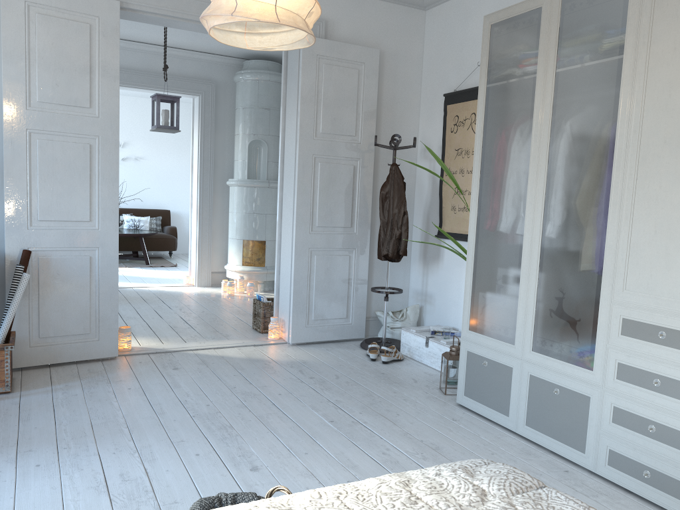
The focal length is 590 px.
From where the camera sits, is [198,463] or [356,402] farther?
[356,402]

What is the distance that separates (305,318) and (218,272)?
311 cm

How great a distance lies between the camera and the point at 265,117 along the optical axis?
22.7 feet

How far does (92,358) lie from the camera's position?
3920 mm

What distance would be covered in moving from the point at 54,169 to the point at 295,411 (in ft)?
6.94

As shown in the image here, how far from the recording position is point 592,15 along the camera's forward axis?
518cm

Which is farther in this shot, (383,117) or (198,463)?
(383,117)

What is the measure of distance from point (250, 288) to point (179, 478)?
4393 mm

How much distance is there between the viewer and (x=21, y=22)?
3.46 meters

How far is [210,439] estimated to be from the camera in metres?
2.78

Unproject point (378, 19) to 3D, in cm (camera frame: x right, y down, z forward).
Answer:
(31, -197, 471)

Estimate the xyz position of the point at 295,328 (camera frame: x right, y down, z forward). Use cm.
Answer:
(-35, 49, 460)

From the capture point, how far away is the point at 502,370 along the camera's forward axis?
10.1ft

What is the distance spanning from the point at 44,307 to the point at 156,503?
2019mm

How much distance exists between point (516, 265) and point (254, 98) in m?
3.58

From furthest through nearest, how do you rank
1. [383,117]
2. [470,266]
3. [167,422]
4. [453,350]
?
[383,117]
[453,350]
[470,266]
[167,422]

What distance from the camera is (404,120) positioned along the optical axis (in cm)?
493

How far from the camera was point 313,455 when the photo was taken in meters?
2.67

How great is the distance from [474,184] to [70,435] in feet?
7.92

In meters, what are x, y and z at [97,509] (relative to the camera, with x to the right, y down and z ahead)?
(-0.88, 0.88, 2.13)

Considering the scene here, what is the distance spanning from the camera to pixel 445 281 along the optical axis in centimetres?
470

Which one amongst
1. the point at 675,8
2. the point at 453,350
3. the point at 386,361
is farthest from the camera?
the point at 386,361
